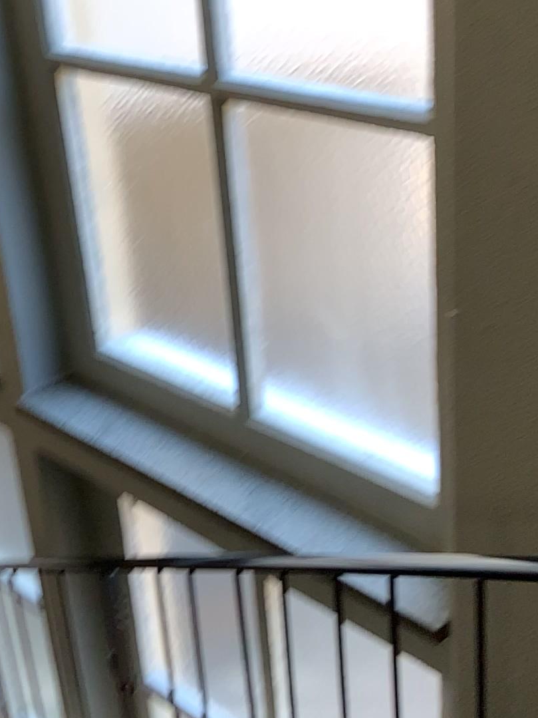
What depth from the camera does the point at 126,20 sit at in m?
2.64

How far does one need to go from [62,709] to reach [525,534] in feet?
6.68

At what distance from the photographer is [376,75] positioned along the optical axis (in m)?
2.01

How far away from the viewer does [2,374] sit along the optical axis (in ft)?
11.2

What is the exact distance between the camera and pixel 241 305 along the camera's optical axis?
2.61 m

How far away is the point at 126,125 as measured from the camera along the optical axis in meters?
2.80

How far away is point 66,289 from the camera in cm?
308

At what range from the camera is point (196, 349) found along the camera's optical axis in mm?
3085

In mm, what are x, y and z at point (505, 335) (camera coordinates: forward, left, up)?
(1730, -390, 39)

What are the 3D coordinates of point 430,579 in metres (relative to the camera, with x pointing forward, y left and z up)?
(2.09, -0.31, -0.42)

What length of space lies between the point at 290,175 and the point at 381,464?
75 centimetres

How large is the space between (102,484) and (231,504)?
2.21ft

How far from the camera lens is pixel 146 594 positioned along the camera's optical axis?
2.73 m

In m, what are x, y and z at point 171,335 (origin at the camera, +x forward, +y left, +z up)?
(3.20, 0.29, 0.07)

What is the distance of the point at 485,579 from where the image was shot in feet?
6.40
